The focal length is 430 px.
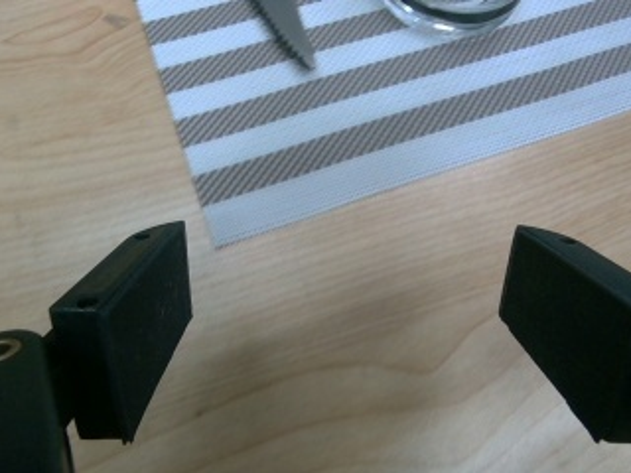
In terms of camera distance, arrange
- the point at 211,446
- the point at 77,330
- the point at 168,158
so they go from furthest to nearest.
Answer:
the point at 168,158 → the point at 211,446 → the point at 77,330

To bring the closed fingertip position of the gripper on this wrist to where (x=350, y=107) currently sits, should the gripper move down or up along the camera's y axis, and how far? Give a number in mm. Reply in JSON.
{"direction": "up", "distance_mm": 52}

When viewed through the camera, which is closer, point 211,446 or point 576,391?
point 576,391

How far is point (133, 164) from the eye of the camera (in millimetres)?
140

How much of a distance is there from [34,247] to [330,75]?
114 millimetres

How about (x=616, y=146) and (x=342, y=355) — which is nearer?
(x=342, y=355)

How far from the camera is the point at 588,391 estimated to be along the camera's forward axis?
0.07 metres

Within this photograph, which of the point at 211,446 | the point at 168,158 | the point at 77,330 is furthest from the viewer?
the point at 168,158

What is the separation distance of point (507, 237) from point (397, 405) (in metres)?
0.06

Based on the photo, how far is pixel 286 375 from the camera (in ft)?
0.40

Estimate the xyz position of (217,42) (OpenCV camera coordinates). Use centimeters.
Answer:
(-3.6, -7.2, 15.6)

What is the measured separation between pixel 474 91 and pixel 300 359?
0.366ft

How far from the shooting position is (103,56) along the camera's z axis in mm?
153

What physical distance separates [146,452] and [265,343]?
43 mm

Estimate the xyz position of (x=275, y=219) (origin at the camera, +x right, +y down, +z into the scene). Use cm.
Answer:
(-1.3, -0.5, 13.6)

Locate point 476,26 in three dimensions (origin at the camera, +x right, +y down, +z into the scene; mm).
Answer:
(61, -79, 161)

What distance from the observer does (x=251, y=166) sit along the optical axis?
0.464 feet

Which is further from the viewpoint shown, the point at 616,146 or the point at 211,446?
the point at 616,146

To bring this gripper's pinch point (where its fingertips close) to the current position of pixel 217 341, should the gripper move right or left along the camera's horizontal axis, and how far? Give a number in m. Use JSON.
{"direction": "left", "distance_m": 0.037}

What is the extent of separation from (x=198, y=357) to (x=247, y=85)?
0.307 ft

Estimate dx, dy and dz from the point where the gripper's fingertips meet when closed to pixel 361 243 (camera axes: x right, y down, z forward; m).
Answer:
(0.007, -0.004, 0.023)

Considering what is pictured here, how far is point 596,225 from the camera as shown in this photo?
0.462 feet

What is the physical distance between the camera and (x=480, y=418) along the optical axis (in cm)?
12.2

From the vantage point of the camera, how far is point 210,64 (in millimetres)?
153

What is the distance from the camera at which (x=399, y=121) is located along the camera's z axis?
14.9cm

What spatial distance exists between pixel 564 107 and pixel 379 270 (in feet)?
0.30

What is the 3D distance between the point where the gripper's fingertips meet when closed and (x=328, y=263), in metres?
0.02
